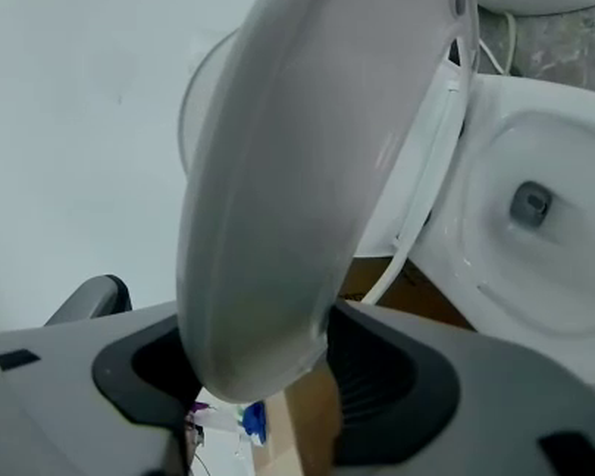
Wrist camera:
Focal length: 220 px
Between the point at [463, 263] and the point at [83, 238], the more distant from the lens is the point at [83, 238].
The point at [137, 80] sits 36.7 centimeters from the camera.
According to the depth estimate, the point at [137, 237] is 60.5 centimeters from the camera.
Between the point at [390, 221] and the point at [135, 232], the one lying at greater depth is the point at [135, 232].
